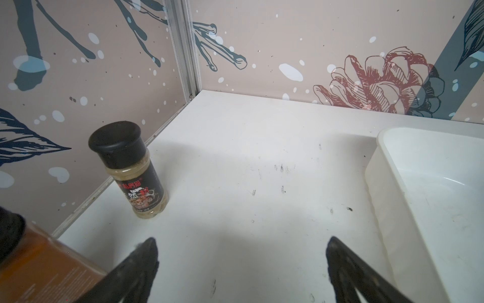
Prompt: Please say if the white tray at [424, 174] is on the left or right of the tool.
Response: Right.

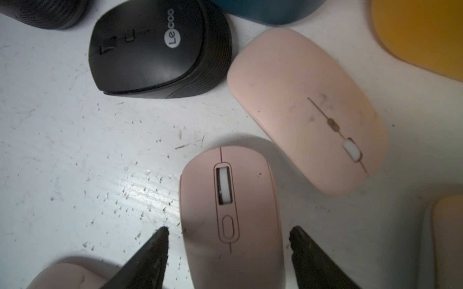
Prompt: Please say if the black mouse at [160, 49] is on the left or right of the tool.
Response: Left.

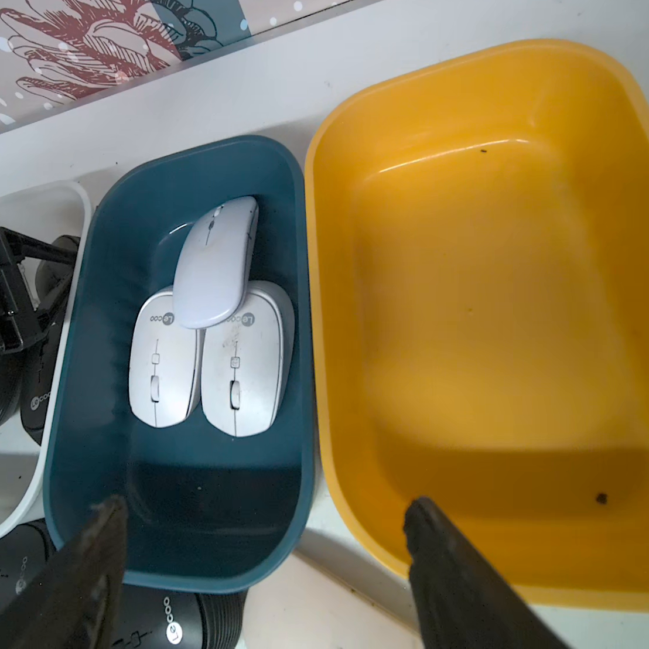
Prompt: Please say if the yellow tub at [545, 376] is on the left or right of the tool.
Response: Right.

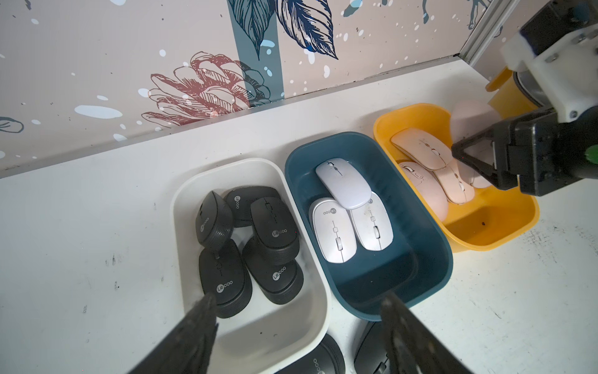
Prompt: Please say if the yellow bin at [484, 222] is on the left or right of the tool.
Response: Right.

